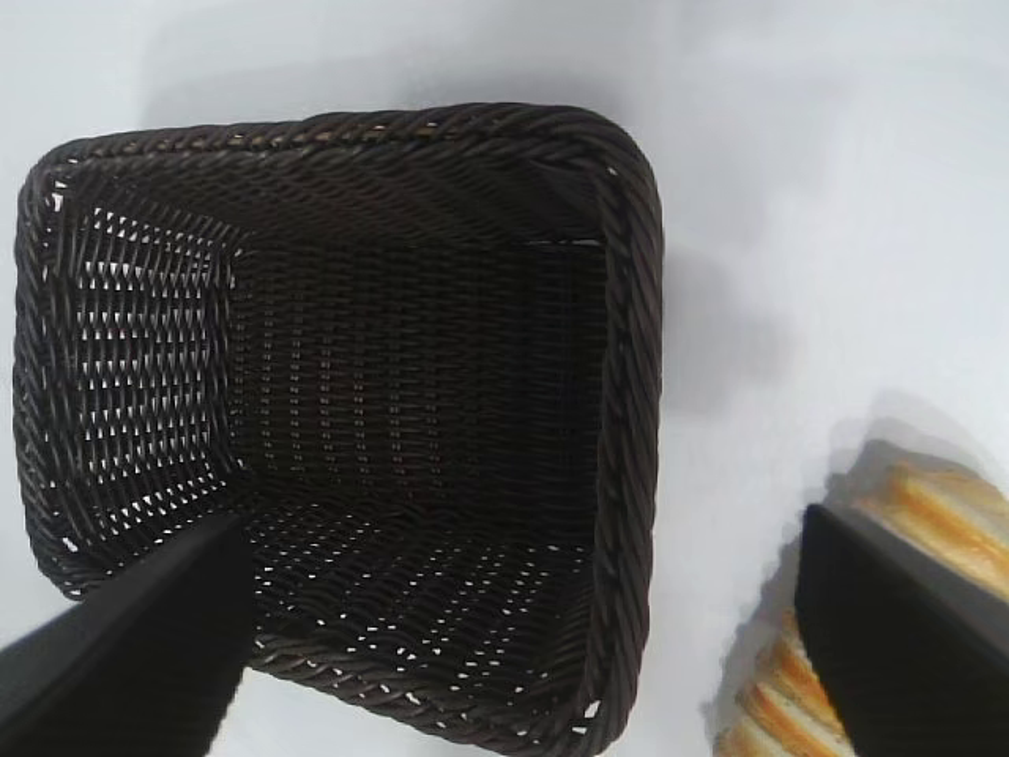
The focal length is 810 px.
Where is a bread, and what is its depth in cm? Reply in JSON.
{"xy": [951, 513], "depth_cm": 27.4}
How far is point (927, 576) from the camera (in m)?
0.094
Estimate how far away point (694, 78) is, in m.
0.347
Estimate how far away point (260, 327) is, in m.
0.424
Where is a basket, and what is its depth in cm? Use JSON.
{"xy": [366, 335], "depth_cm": 40.1}
